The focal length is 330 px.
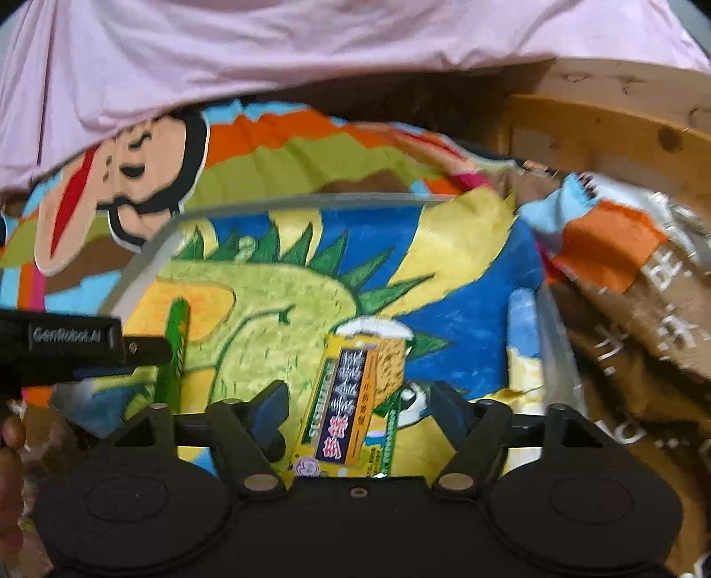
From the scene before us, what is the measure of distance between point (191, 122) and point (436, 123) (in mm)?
478

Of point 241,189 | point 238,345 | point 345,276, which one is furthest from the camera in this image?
point 241,189

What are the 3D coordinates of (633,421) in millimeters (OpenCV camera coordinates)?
(152, 64, 129)

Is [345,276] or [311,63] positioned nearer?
[345,276]

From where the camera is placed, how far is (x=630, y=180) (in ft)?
0.80

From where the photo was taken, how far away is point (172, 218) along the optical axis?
0.33 metres

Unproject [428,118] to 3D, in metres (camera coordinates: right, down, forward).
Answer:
(0.145, -0.395, 0.608)

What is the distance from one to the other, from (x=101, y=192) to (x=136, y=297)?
21.1cm

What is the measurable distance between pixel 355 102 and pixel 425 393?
1.776 ft

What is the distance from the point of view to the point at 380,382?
7.37 inches

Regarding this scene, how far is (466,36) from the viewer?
0.34 m

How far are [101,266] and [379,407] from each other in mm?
331

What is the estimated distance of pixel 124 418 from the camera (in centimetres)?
19.2

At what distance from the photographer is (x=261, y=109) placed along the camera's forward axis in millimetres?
401

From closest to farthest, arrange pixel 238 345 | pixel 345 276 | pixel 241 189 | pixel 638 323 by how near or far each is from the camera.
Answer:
pixel 638 323, pixel 238 345, pixel 345 276, pixel 241 189

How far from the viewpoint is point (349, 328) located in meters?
0.23

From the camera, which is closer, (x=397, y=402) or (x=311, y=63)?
(x=397, y=402)

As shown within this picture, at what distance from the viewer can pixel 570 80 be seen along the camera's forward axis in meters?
0.30

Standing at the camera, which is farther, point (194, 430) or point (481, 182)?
point (481, 182)

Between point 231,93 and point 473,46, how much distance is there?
36.0cm

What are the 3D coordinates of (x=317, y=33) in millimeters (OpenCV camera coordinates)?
(-61, -392, 353)

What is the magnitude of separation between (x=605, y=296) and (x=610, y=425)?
78mm

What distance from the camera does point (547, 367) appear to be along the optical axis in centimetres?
17.2
